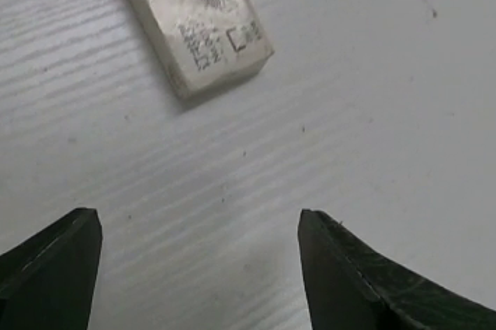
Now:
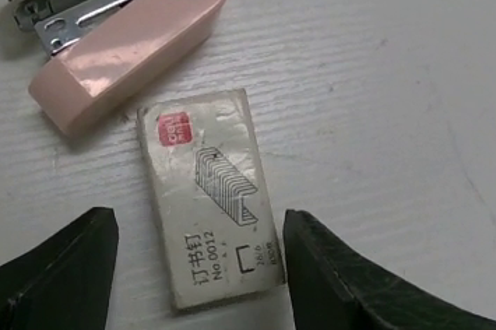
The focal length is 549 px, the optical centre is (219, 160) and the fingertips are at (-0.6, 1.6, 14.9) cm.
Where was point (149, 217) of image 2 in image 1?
[133, 22]
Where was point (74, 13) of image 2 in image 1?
out of view
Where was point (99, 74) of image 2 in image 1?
out of view
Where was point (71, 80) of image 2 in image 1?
out of view
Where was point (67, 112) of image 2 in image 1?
out of view
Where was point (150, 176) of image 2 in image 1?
out of view
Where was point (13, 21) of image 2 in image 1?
out of view
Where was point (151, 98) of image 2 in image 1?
out of view
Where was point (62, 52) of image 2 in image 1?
out of view
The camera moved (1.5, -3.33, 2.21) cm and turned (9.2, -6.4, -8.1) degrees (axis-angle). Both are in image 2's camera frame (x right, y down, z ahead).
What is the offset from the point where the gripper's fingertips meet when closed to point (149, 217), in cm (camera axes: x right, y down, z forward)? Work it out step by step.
In image 1: (133, 22)
Lens distortion: small
With the camera's turn undone = (133, 22) rotated by (-9.2, 6.4, 8.1) degrees = (210, 107)
Shift in y = 107 - 217 = -110 px
Pixels from centre = 107 - 160 = -53 px
Depth = (focal length × move down - pixels from centre × move ahead) / shift = (549 × (-3.33) - (-53) × 2.21) / (-110) = (-1828.17 - (-117.13)) / (-110) = -1711.04 / (-110) = 15.6 cm
Right of the camera = (x - centre x) × depth / focal length = (149 - 219) × 15.6 / 549 = -2.0 cm
Down from the camera = (y - centre y) × depth / focal length = (217 - 160) × 15.6 / 549 = 1.6 cm
Offset = (right, down, depth) - fingertips = (-2.0, 1.6, 15.6) - (-0.6, 1.6, 14.9) = (-1.4, 0.0, 0.7) cm
Between the fingers? yes
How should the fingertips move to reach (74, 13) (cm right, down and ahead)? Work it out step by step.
In image 1: out of view, so can't triangulate
Estimated depth ≈ 14.0 cm
Right of the camera = (x - centre x) × depth / focal length = (74 - 219) × 14.0 / 549 = -3.7 cm
Down from the camera = (y - centre y) × depth / focal length = (13 - 160) × 14.0 / 549 = -3.7 cm
Offset = (right, down, depth) - fingertips = (-3.7, -3.7, 14.0) - (-0.6, 1.6, 14.9) = (-3.1, -5.3, -0.9) cm
Between the fingers? no
